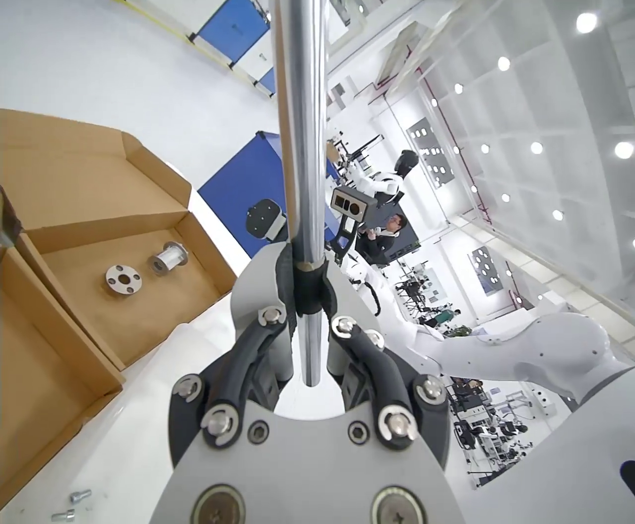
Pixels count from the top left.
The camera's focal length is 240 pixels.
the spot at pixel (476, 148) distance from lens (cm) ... 567
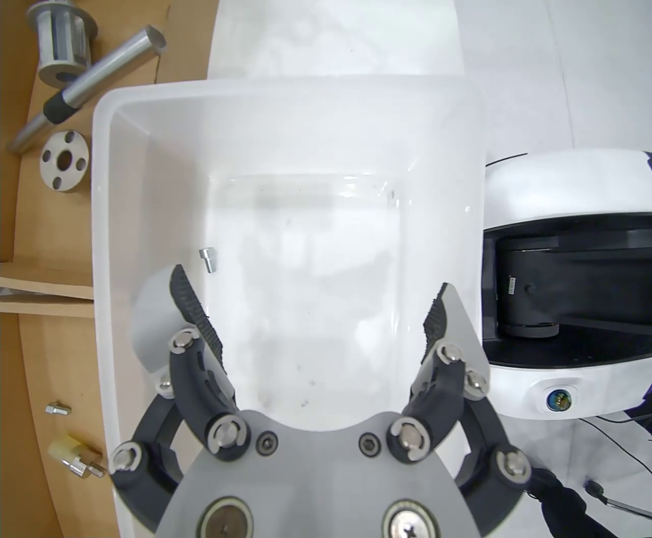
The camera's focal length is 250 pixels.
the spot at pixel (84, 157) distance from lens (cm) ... 21
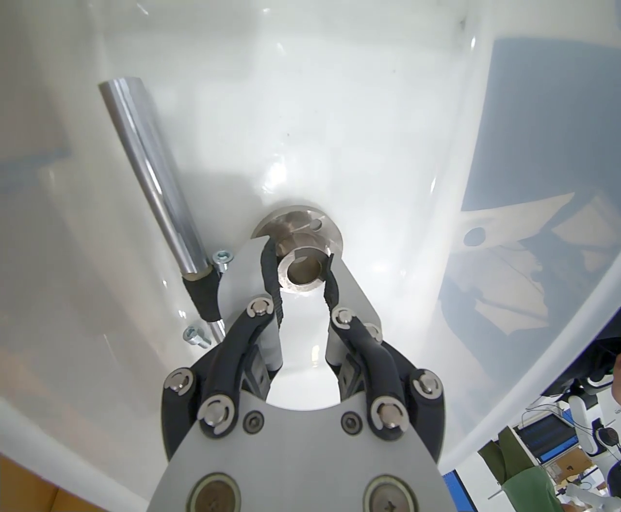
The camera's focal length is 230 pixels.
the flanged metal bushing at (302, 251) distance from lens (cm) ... 13
